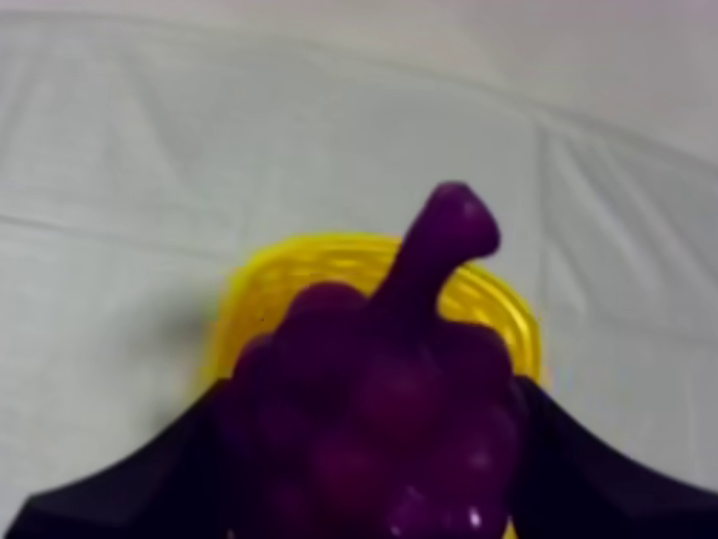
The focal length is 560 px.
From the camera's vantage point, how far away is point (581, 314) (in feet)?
1.39

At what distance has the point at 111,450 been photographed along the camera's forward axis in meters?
0.33

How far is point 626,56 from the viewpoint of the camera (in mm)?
409

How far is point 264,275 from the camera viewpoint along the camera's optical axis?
0.28 m

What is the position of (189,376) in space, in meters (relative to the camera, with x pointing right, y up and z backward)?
(-0.112, -0.070, -0.352)

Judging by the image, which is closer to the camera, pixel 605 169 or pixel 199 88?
pixel 199 88

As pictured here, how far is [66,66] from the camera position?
0.39m

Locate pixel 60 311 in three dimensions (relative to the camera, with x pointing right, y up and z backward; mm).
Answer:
(-206, -29, -345)

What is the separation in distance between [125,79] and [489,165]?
0.30 metres

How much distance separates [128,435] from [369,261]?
19.8 centimetres

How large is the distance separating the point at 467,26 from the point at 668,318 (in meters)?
0.31

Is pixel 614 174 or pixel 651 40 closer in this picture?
pixel 651 40

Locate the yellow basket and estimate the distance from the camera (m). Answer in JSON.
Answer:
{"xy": [313, 258], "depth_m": 0.283}

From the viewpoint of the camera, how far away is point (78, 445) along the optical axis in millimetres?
323

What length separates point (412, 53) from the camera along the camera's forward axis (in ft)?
1.46

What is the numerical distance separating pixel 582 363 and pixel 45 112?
1.549 ft

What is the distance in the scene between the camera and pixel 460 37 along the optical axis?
42.4 centimetres

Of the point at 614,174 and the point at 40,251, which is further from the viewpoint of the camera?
the point at 614,174
